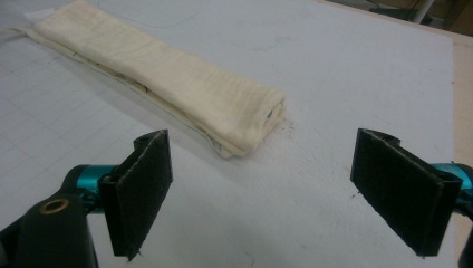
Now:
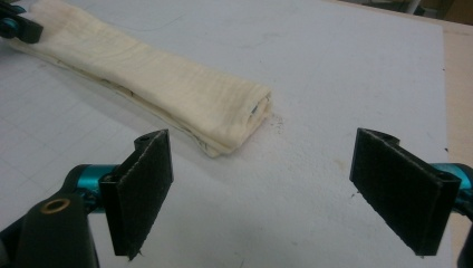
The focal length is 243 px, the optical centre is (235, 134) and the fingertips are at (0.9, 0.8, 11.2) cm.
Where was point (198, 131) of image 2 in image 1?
[213, 132]
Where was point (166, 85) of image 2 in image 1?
[183, 85]
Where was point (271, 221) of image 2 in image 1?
[281, 224]
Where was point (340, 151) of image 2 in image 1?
[349, 158]
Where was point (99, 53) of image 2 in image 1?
[116, 47]
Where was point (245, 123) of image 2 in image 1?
[261, 127]
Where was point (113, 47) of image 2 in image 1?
[129, 43]
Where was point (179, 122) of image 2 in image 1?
[194, 122]
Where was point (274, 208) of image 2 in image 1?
[285, 211]
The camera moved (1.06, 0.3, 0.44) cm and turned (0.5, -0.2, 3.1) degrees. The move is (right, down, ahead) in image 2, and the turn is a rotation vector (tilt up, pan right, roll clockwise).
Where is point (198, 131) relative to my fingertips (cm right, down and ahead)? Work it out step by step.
Same point in image 1: (213, 132)
Lens distortion: small
Without the rotation = (213, 132) rotated by (-0.5, 0.2, -3.1) degrees = (214, 135)
Disparity in x = 214 - 198 = 16 px
Pixels from centre = 214 - 235 = -21 px
Depth = (focal length · move right - pixels from centre · move ahead) / disparity = (243 · 1.06 - (-21) · 0.44) / 16 = (257.58 - (-9.24)) / 16 = 266.82 / 16 = 16.7 cm
Right of the camera = (x - centre x) · depth / focal length = (198 - 235) · 16.7 / 243 = -2.5 cm
Down from the camera = (y - centre y) · depth / focal length = (131 - 134) · 16.7 / 243 = -0.2 cm
Offset = (right, down, depth) - fingertips = (-2.5, -0.2, 16.7) - (0.9, 0.8, 11.2) = (-3.4, -1.0, 5.5) cm
Between the fingers? no
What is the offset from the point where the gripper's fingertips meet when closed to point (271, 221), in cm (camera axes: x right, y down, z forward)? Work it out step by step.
Same point in image 1: (281, 224)
Lens distortion: small
Without the rotation = (281, 224) rotated by (-0.5, 0.2, -3.1) degrees = (287, 224)
Disparity in x = 287 - 271 = 16 px
Pixels from centre = 287 - 235 = 52 px
Depth = (focal length · move right - pixels from centre · move ahead) / disparity = (243 · 1.06 - 52 · 0.44) / 16 = (257.58 - 22.88) / 16 = 234.7 / 16 = 14.7 cm
Right of the camera = (x - centre x) · depth / focal length = (271 - 235) · 14.7 / 243 = 2.2 cm
Down from the camera = (y - centre y) · depth / focal length = (221 - 134) · 14.7 / 243 = 5.3 cm
Offset = (right, down, depth) - fingertips = (2.2, 5.3, 14.7) - (0.9, 0.8, 11.2) = (1.3, 4.5, 3.5) cm
Between the fingers? no
